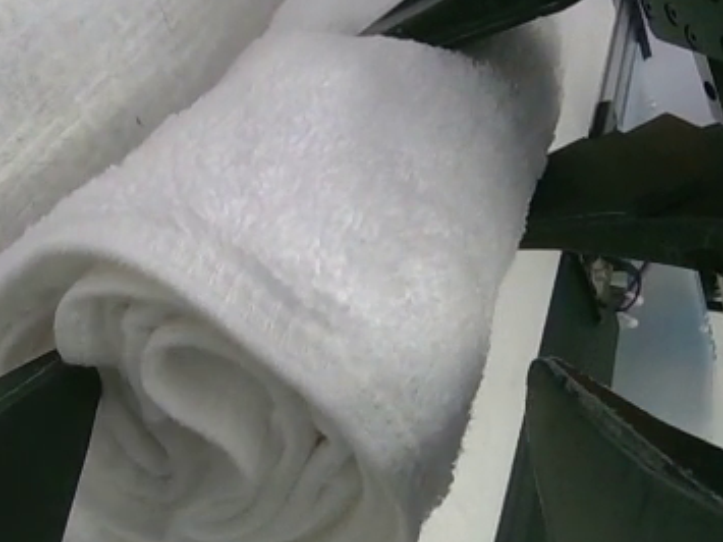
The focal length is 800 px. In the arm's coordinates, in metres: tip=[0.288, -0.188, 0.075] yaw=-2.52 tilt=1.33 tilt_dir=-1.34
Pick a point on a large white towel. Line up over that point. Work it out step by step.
Large white towel: pixel (298, 251)
Spot straight below the gripper: (307, 372)
Error right in the image ≈ -0.020 m
Error up in the image ≈ 0.017 m
Image right, in the arm's axes = (cos(yaw), sin(yaw)) = (cos(-2.52), sin(-2.52)) = (-0.813, -0.582)
Image up, in the arm's axes = (-sin(yaw), cos(yaw)) = (0.582, -0.813)
Move = error right × image right + error up × image up = -0.020 × (-0.813, -0.582) + 0.017 × (0.582, -0.813) = (0.026, -0.002) m
Goal = tip + move = (0.288, -0.188) + (0.026, -0.002) = (0.314, -0.190) m
Length of the move = √(0.026² + (-0.002)²) = 0.026 m
Lined up before moving (within 0.02 m)? 0.026 ≥ 0.02, so no
